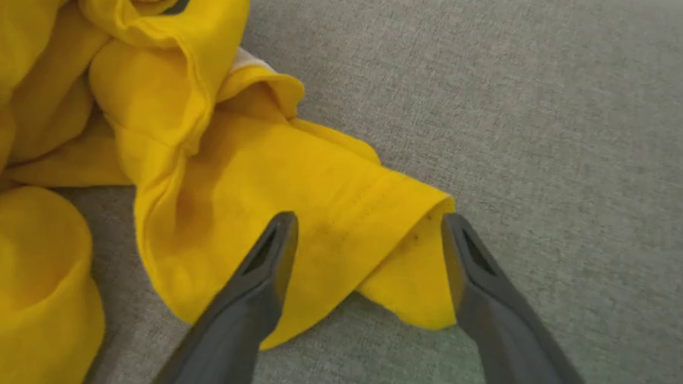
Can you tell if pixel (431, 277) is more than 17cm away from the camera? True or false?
False.
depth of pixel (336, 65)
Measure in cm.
15.6cm.
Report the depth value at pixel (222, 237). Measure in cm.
11.4cm.
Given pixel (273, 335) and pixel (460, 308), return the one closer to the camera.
Pixel (460, 308).
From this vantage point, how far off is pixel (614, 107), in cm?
14.8cm.
